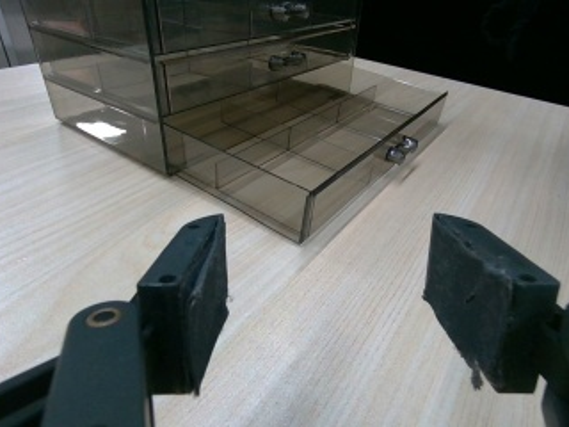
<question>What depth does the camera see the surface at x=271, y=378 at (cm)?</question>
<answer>13.9 cm</answer>
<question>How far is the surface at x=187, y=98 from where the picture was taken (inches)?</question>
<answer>9.1 in</answer>
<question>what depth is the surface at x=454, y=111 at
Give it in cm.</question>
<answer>39.0 cm</answer>
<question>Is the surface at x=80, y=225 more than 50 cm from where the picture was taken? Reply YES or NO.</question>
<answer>NO</answer>
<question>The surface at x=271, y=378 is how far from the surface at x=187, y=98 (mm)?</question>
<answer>167 mm</answer>
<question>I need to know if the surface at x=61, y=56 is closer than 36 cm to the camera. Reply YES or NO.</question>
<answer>YES</answer>
